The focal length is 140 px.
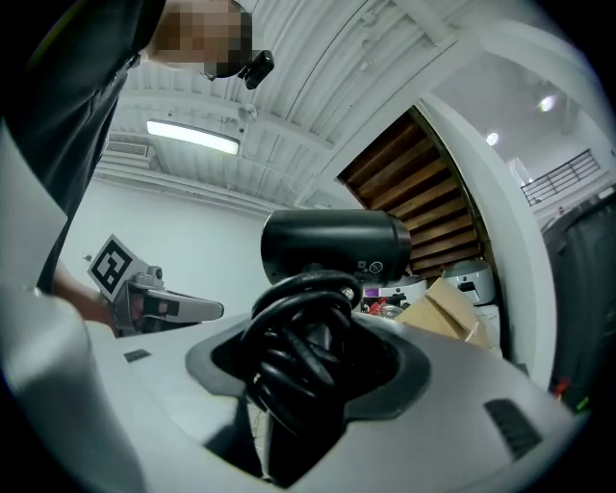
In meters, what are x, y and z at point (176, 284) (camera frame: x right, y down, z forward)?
(-1.972, 0.609, 1.675)

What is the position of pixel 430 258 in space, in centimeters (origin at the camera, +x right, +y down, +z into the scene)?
(203.6, 25.0, 201.7)

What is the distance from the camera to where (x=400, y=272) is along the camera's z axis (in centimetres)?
11.3

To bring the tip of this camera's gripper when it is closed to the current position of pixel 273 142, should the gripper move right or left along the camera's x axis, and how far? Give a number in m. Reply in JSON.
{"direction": "left", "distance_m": 0.449}

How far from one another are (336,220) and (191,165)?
2.90 m

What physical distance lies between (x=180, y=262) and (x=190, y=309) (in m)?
2.47

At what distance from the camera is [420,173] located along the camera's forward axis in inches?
54.62

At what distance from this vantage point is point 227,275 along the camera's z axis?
2102 millimetres

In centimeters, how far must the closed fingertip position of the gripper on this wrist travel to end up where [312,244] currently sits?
5.4

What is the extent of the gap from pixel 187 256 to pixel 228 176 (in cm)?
146.7

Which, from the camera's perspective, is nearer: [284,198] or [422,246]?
[422,246]

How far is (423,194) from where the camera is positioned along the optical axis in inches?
60.20

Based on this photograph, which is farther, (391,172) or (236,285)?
(236,285)

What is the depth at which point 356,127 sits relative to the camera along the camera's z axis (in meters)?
1.19

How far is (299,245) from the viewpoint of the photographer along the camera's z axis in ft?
0.36

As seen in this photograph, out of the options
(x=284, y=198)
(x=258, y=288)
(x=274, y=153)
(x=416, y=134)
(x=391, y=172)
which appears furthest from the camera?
(x=284, y=198)

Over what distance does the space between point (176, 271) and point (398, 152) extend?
341.3 cm

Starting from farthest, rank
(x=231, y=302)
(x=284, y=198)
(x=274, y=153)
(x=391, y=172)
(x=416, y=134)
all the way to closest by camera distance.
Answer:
1. (x=284, y=198)
2. (x=231, y=302)
3. (x=274, y=153)
4. (x=391, y=172)
5. (x=416, y=134)

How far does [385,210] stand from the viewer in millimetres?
2023

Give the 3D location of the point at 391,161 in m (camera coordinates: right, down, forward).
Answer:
(1.014, -1.020, 1.519)

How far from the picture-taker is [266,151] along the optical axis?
5.740 ft

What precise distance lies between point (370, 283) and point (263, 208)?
98.49 inches

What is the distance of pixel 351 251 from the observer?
0.11 meters

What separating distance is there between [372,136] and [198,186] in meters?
2.51

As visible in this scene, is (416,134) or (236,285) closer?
(416,134)

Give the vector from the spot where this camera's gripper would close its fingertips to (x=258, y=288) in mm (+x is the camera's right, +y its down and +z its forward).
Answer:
(-835, 689, 2175)

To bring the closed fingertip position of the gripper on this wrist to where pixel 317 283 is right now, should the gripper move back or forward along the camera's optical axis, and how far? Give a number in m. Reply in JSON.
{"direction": "back", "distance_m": 0.027}
